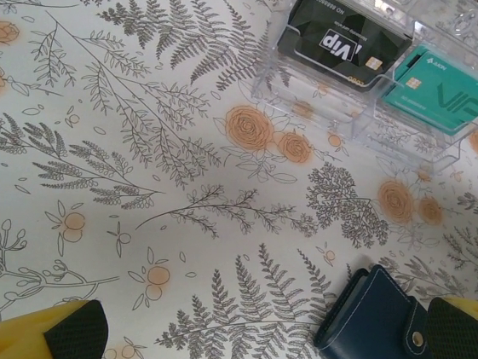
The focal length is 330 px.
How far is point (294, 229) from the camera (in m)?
0.247
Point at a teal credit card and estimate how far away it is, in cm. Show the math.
Position in the image: (442, 94)
Opposite edges: (428, 123), (457, 65)
Apparent size = √((457 - 428)² + (123 - 65)²) = 65 px
True size ≈ 5.4 cm
Distance from the camera = focal length × true size / apparent size = 330 × 5.4 / 65 = 27.4 cm
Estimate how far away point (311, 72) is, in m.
0.276
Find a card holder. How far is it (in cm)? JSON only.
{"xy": [371, 332], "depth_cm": 22.3}
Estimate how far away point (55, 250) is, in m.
0.183
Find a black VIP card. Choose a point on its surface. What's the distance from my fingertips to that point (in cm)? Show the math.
Where the fingertips would meet: at (265, 314), depth ≈ 9.4 cm
Black VIP card: at (329, 37), depth ≈ 25.2 cm
Forward = object depth - fingertip depth = 25.2 - 9.4 = 15.8 cm
Right of the fingertips ≈ 5.2 cm
Down from the fingertips ≈ -15.3 cm
Total distance = √(forward² + right² + down²) = √(15.8² + 5.2² + (-15.3)²) = 22.6 cm
